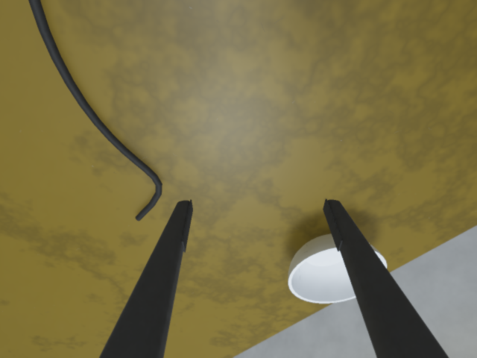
Should the hand be moved left or right to match up with the bowl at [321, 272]?
Answer: right
Does the end effector need a leftward or rightward shift to align with the point at [321, 189]?
Answer: right
In order to align with the point at [438, 71], should the arm translate left or right?
Answer: right
Left of the end effector or right of it, where's the point at [4, 204]?
Answer: left
How far away does the bowl sit from the point where this was shot? A rough figure will do.
Answer: about 13 inches
tcp to the point at [438, 71] along the approach axis, how far
A rough figure will do.
Answer: about 4 inches
